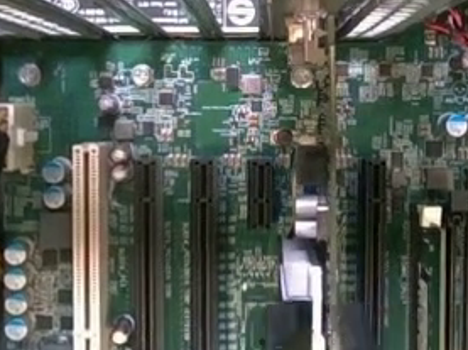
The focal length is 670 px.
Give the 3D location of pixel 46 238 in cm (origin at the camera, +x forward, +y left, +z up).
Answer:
(24.7, 6.8, -2.3)

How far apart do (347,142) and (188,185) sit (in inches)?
2.38

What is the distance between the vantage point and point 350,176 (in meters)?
0.24

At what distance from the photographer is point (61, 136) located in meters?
0.25

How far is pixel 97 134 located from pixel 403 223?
4.63 inches

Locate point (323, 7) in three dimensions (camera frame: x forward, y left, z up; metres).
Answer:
(0.160, -0.022, 0.041)

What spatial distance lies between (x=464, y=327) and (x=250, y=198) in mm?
92

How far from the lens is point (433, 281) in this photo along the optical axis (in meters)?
0.25

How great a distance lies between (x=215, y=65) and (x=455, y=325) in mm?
131

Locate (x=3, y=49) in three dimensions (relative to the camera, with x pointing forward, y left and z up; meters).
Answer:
(0.246, 0.085, 0.046)

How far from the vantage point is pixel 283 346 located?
0.13 metres

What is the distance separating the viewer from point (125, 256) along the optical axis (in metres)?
0.25

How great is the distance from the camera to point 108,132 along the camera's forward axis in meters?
0.25

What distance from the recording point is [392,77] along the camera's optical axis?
0.24 meters

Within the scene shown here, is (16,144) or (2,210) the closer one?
(16,144)

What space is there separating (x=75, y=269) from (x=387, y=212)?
114 mm

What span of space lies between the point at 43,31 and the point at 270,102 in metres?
0.08

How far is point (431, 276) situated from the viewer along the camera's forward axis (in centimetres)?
24.5

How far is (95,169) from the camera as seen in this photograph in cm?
23.6

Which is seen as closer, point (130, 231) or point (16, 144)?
point (16, 144)
